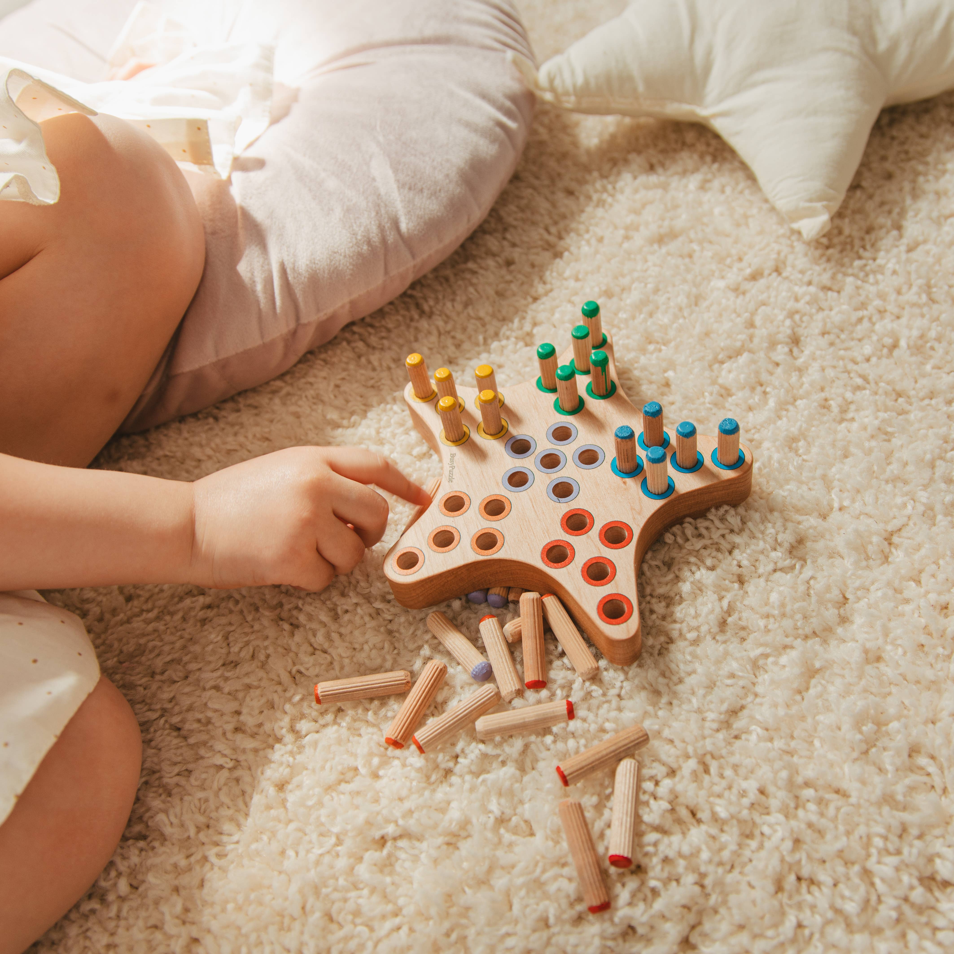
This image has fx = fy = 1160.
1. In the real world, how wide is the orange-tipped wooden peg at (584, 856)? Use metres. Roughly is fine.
0.01 metres.
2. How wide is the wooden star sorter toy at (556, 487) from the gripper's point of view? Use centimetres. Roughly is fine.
19 centimetres.
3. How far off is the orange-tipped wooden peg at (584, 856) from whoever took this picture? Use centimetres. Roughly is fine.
55 centimetres.
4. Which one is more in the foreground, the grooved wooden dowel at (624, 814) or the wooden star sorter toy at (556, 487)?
The grooved wooden dowel.
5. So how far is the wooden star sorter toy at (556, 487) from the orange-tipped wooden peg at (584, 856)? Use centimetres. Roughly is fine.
20 centimetres.
